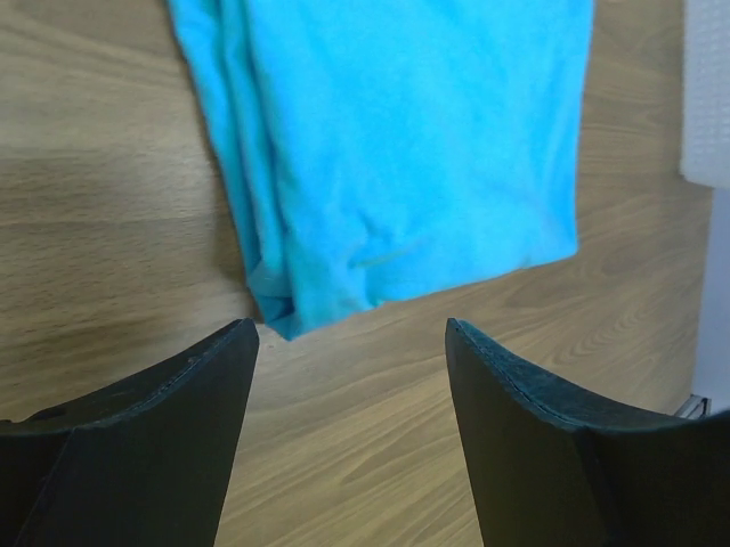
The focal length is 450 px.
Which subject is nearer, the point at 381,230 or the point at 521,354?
the point at 381,230

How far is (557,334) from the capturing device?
37.7cm

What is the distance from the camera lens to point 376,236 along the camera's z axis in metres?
0.191

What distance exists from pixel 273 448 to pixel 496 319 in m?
0.179

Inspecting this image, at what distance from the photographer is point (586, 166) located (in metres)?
0.374

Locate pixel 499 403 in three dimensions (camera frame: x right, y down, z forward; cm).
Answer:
(2.7, 2.5, 9.1)

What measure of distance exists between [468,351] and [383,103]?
0.396ft

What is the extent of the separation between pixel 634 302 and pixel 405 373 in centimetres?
35.4

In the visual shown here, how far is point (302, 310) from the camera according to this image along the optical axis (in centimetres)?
17.6

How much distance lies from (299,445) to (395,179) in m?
0.135

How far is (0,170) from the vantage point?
133 mm

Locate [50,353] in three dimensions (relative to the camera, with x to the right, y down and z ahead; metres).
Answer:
(-0.106, 0.025, 0.147)

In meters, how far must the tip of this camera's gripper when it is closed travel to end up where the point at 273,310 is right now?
0.051

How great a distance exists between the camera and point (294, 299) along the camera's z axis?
0.575 feet

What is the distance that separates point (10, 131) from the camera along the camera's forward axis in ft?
0.439

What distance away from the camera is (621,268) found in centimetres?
44.9

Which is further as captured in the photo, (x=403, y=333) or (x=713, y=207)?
(x=713, y=207)

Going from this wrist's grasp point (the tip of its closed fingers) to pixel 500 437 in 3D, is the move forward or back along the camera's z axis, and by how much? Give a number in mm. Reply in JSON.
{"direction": "back", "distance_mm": 59}

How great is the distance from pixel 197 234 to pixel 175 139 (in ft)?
0.117

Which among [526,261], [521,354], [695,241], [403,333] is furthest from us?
[695,241]

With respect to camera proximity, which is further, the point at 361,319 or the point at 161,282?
the point at 361,319

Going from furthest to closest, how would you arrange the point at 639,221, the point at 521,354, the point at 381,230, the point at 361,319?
the point at 639,221, the point at 521,354, the point at 361,319, the point at 381,230

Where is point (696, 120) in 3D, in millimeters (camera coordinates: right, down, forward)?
(367, -179, 494)

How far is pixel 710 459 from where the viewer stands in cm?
4.0

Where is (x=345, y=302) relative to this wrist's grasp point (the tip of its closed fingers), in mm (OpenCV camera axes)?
(-4, -6, 44)

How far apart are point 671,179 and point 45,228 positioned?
0.596 m

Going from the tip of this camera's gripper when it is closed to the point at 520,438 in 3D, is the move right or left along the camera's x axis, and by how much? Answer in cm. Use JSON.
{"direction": "right", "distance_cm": 3.3}
